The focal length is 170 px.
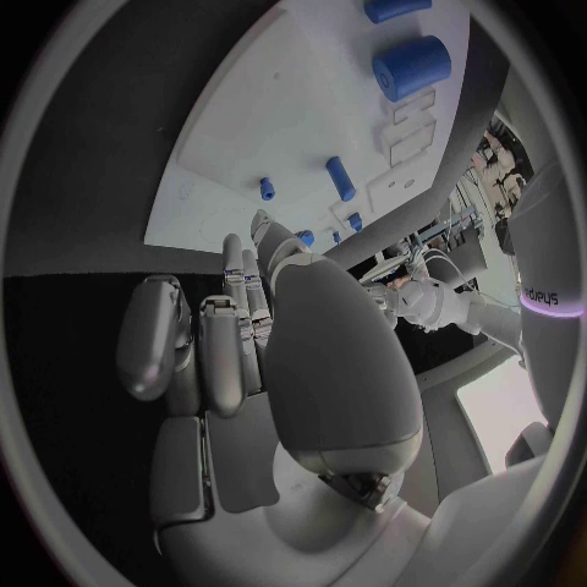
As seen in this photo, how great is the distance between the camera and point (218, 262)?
29.7 centimetres

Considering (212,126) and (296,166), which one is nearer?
(212,126)

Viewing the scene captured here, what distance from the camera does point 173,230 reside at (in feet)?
0.558

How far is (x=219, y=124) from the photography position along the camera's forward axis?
0.089 metres

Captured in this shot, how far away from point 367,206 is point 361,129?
16.5cm

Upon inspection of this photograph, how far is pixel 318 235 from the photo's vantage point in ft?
1.095

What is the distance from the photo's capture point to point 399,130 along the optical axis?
0.119 metres

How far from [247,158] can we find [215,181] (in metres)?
0.034

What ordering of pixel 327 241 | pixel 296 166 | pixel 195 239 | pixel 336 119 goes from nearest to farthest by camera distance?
pixel 336 119, pixel 296 166, pixel 195 239, pixel 327 241

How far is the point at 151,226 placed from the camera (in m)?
0.148

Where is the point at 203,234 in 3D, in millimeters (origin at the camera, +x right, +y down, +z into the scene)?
(-116, -64, 201)

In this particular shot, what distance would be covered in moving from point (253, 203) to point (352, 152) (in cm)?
12.9

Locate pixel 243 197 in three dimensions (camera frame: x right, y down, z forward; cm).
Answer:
(-5.2, -8.8, 17.4)

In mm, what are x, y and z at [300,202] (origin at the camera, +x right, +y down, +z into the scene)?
(15, -100, 214)

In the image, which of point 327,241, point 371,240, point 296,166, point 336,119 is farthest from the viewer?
point 371,240

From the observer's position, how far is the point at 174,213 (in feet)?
0.496

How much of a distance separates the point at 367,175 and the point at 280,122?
15.7 cm

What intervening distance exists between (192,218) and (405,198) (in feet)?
1.341

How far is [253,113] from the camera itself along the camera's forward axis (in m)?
0.092

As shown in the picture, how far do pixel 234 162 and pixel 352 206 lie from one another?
213mm

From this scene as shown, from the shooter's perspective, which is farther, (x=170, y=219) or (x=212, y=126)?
(x=170, y=219)

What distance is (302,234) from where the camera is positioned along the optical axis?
0.287 meters

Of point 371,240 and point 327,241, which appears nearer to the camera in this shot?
point 327,241
